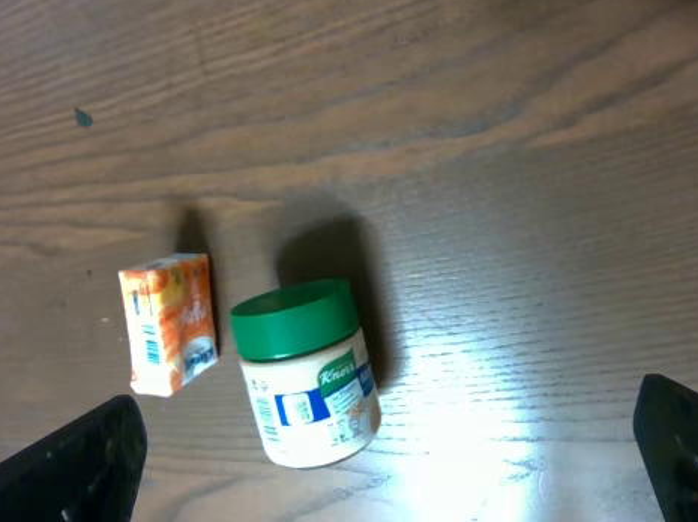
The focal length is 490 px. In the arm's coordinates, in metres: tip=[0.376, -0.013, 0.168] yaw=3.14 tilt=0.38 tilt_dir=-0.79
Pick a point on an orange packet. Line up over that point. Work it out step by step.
Orange packet: pixel (165, 287)
Going straight down, the gripper lands at: (467, 263)
Error right in the image: about -0.165 m
Error up in the image: about -0.016 m
Image right, in the arm's axes = (cos(yaw), sin(yaw)) = (cos(3.14), sin(3.14)) = (-1.000, 0.002)
Image up, in the arm's axes = (-sin(yaw), cos(yaw)) = (-0.002, -1.000)
Move = error right * image right + error up * image up = -0.165 * (-1.000, 0.002) + (-0.016) * (-0.002, -1.000) = (0.165, 0.016) m
Target = tip + move = (0.376, -0.013) + (0.165, 0.016) = (0.541, 0.003) m
Length of the move = sqrt(0.165^2 + 0.016^2) = 0.166 m
Lined up before the move (within 0.02 m)? 0.166 >= 0.02, so no
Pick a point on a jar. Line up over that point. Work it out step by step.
Jar: pixel (296, 326)
Going straight down, the gripper lands at: (467, 263)
Error right in the image: about -0.074 m
Error up in the image: about -0.024 m
Image right, in the arm's axes = (cos(yaw), sin(yaw)) = (cos(3.14), sin(3.14)) = (-1.000, 0.002)
Image up, in the arm's axes = (-sin(yaw), cos(yaw)) = (-0.002, -1.000)
Move = error right * image right + error up * image up = -0.074 * (-1.000, 0.002) + (-0.024) * (-0.002, -1.000) = (0.074, 0.024) m
Target = tip + move = (0.376, -0.013) + (0.074, 0.024) = (0.450, 0.011) m
Length of the move = sqrt(0.074^2 + 0.024^2) = 0.078 m
Lined up before the move (within 0.02 m)? 0.078 >= 0.02, so no
